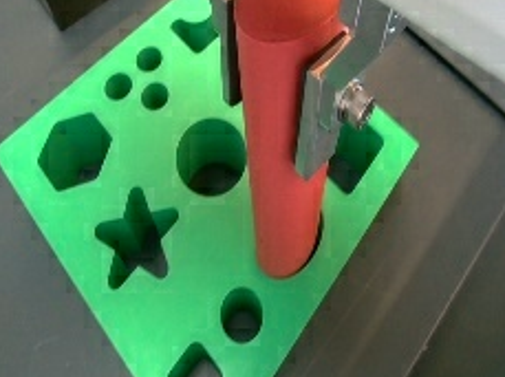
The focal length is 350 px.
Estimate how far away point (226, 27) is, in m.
0.135
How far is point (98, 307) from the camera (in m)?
0.215
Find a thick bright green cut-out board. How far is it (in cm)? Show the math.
Location: (131, 126)
Opposite edges: (42, 109), (314, 308)
Size in the image = sqrt((314 - 42)**2 + (308 - 109)**2) = 337 px
Physical size ~ 23.4 cm
Depth = focal length * physical size / size in the image = 350 * 23.4 / 337 = 24.3 cm
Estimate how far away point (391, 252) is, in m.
0.285
